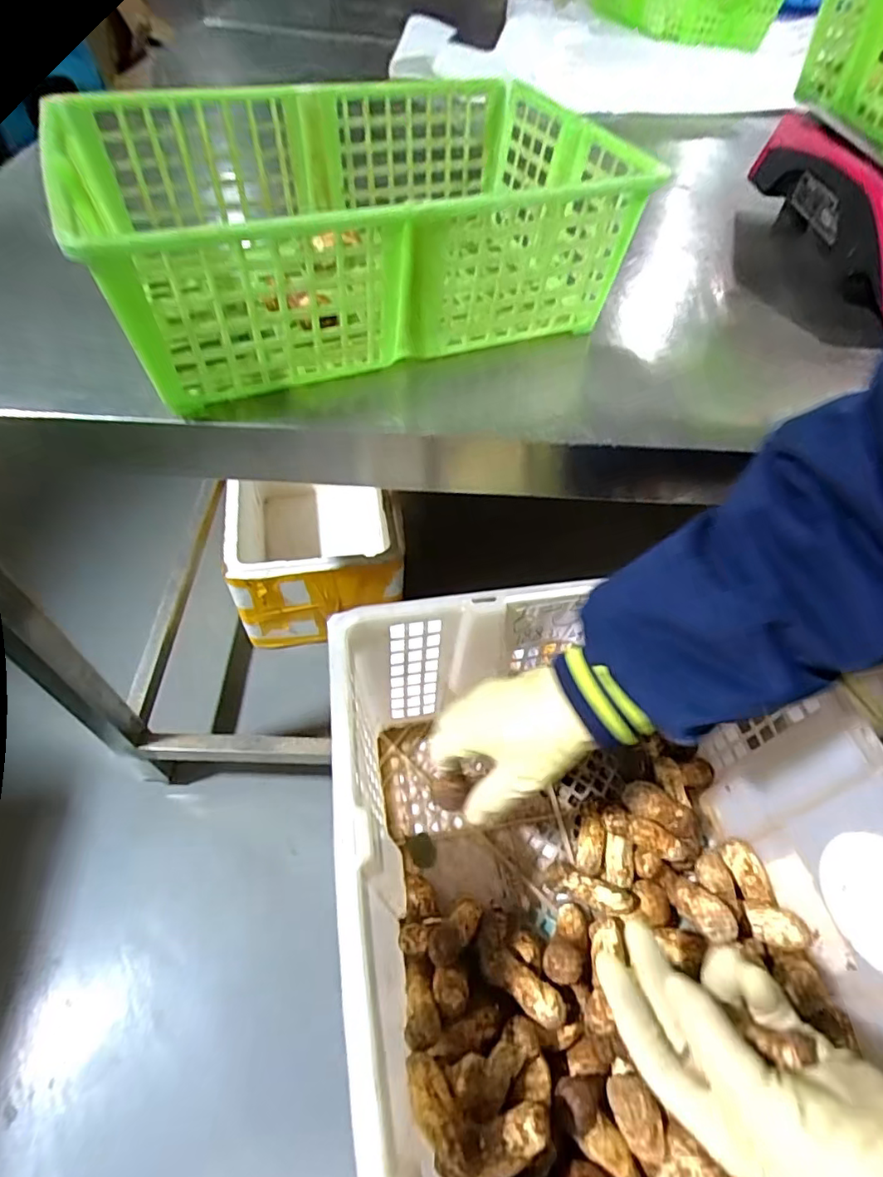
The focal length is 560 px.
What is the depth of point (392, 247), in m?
0.342
